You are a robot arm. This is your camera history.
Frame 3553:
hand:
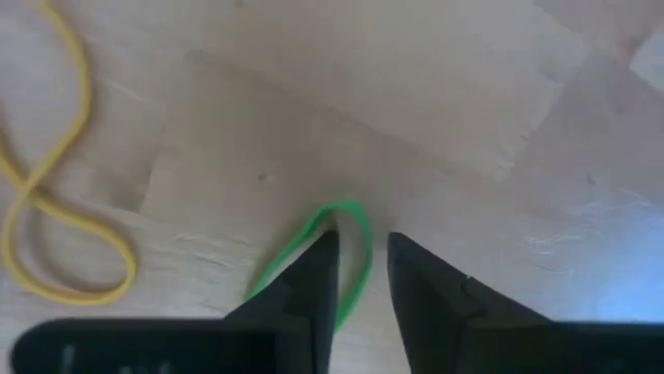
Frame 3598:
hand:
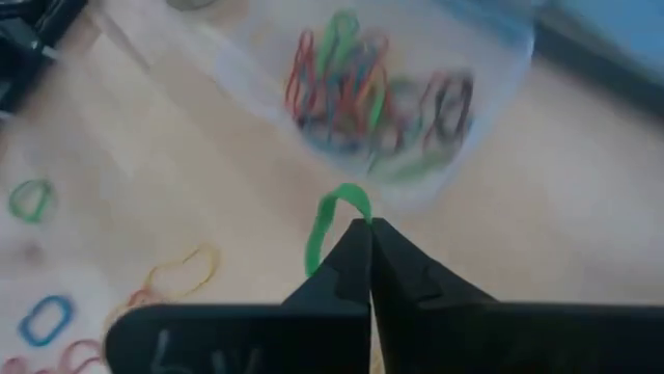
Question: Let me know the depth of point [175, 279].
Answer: Somewhere near 33.4 centimeters.

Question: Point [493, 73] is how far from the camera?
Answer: 27.5 centimeters from the camera.

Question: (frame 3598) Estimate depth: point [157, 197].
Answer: It's about 35.7 centimeters away.

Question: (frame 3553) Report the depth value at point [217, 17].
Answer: It's about 7.3 centimeters away.

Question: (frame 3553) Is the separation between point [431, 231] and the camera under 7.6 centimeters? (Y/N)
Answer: N

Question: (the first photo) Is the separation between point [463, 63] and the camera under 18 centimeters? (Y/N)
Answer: Y

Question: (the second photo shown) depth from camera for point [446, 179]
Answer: Looks like 27.3 centimeters.

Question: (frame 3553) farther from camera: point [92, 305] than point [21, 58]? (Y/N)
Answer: Y

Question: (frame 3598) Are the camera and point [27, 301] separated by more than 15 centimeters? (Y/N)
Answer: Y

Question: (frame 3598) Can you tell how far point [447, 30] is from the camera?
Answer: Approximately 29.3 centimeters.

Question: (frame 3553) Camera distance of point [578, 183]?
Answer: It's roughly 10.9 centimeters from the lens.

